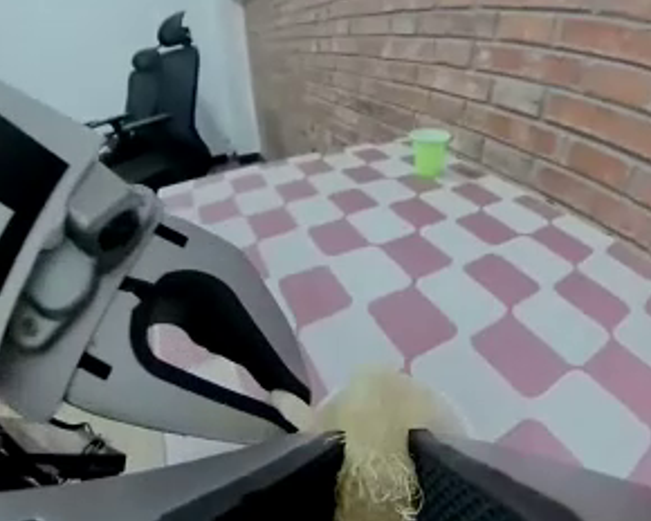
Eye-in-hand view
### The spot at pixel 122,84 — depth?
About 250.3 cm.

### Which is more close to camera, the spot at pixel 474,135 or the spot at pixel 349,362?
The spot at pixel 349,362.

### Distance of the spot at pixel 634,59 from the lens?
About 30.7 cm.

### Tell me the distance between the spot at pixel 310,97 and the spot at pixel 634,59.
About 136.9 cm.

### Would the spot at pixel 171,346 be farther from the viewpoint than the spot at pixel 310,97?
No.

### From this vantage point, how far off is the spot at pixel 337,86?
About 120.5 cm.

